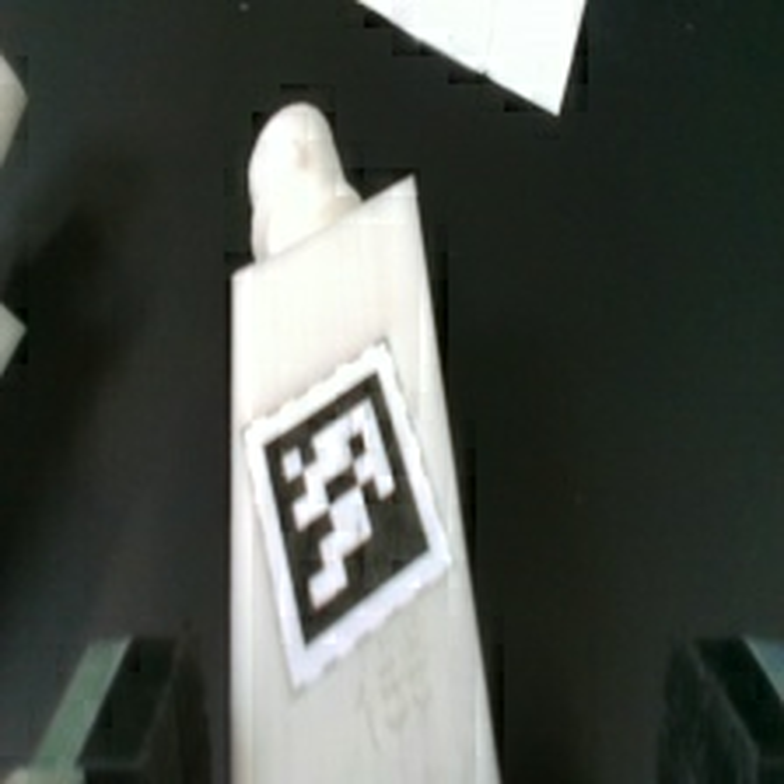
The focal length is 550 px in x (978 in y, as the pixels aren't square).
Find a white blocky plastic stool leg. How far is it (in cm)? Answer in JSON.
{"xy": [355, 642], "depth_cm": 7.8}
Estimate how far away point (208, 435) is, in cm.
12.6
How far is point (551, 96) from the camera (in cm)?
16.4
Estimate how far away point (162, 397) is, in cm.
12.9
